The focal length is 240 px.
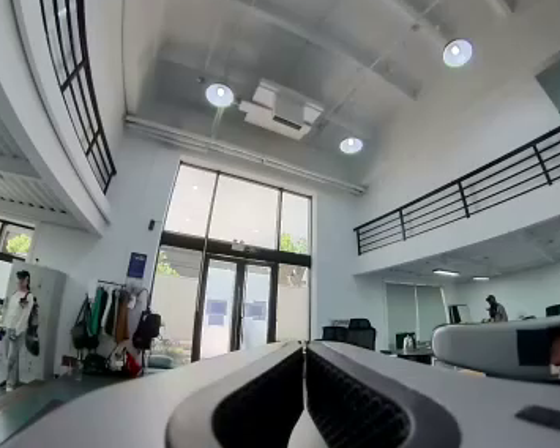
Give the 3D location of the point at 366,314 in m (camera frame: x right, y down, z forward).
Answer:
(2.316, 2.474, 5.937)

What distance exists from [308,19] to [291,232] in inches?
192.30

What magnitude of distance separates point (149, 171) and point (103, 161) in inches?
43.57

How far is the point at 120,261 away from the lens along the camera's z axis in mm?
4071

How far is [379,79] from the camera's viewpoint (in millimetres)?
4828

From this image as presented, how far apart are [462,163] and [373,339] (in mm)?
3838

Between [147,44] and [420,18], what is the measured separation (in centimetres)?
527.5

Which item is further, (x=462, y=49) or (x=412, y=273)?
(x=412, y=273)

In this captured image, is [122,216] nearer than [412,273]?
Yes

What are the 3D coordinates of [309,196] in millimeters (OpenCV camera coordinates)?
(846, -792, 6711)

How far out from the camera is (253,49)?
172.43 inches

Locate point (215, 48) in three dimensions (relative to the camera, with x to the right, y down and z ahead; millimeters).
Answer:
(-1419, -3669, 4315)

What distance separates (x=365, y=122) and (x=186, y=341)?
6.839 m

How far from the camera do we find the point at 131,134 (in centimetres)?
490.3

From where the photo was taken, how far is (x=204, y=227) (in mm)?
5281

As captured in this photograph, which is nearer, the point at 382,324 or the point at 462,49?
the point at 462,49

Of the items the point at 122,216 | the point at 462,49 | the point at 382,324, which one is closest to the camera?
the point at 462,49

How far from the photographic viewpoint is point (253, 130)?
19.787ft

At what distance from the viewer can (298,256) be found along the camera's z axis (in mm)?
6032

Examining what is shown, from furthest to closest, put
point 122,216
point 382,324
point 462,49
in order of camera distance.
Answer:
point 382,324 → point 122,216 → point 462,49

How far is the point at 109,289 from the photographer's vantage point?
12.000 ft

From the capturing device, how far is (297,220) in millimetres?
6426

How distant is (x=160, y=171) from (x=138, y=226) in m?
1.335
